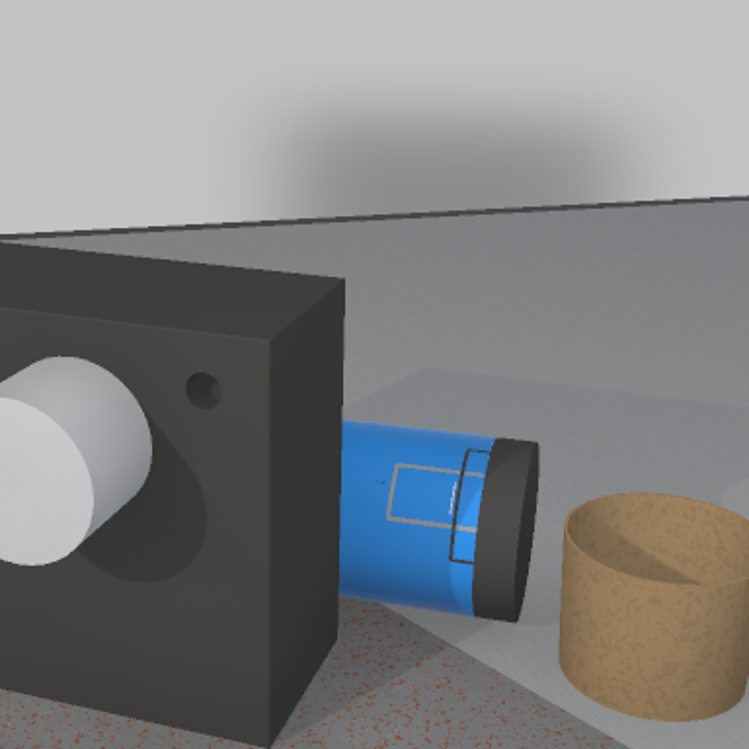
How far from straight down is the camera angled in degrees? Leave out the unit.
70

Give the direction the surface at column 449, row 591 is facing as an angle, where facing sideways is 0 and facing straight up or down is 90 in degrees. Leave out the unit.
22

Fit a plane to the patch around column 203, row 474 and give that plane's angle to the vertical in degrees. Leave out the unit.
0

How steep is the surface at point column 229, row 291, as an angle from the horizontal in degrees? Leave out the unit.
0

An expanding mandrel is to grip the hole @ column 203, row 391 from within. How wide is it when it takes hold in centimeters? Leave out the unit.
1.2

